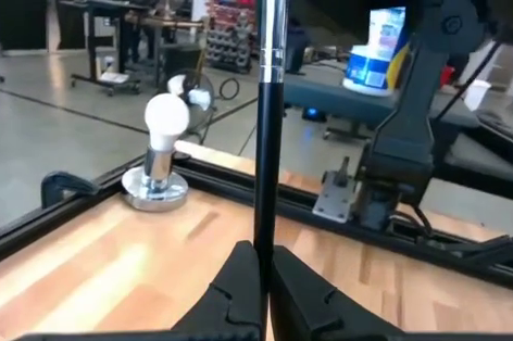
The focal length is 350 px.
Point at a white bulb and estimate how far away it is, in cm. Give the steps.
Location: (167, 117)
Opposite edges: (163, 93), (172, 149)
Size in the image = sqrt((172 - 163)^2 + (149 - 93)^2) = 57 px
Real size ≈ 7.4 cm
Distance from the camera = focal length * real size / size in the image = 350 * 7.4 / 57 = 45.4 cm
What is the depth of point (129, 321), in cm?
32.5
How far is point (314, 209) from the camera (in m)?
0.520
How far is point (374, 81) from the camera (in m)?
0.729
